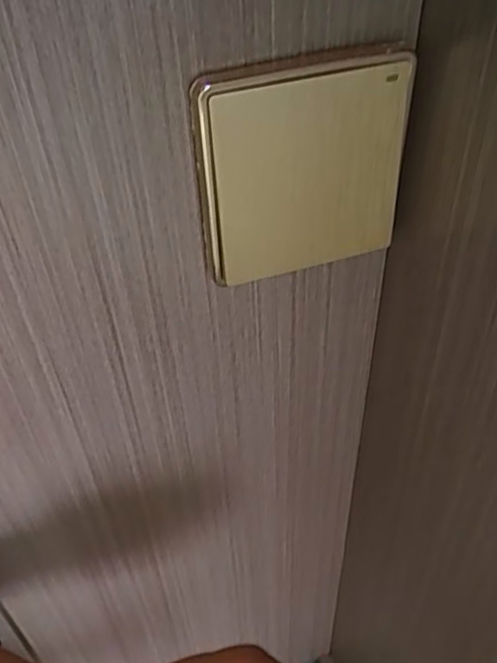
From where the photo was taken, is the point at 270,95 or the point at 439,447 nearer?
the point at 270,95

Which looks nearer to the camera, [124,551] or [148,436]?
[148,436]

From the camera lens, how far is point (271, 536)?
1.409 feet

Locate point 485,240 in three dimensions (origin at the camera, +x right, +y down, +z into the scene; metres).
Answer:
(0.088, -0.034, 0.228)

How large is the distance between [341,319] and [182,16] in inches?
6.56

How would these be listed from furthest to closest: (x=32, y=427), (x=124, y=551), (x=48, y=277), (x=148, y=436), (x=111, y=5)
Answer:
(x=124, y=551)
(x=148, y=436)
(x=32, y=427)
(x=48, y=277)
(x=111, y=5)

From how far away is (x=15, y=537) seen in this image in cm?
33.6

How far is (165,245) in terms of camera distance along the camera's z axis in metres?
0.249

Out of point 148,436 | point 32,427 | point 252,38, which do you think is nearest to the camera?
point 252,38

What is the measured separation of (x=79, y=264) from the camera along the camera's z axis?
24.0 centimetres

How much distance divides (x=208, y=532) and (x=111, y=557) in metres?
0.064

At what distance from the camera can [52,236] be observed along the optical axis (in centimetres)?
22.9

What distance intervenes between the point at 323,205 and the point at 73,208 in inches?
3.87

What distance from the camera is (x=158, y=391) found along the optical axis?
0.301 metres

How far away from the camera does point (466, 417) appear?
0.877ft

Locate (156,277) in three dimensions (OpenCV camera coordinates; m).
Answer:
(-0.039, -0.023, 0.257)

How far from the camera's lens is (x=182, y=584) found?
42.9cm

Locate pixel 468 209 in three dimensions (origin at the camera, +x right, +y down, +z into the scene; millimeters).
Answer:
(84, -46, 234)

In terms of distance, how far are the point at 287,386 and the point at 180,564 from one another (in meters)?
0.166

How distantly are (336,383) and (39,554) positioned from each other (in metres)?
0.201

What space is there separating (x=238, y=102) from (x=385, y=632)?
1.345 feet

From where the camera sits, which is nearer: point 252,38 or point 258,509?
point 252,38

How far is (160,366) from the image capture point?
29.1 centimetres
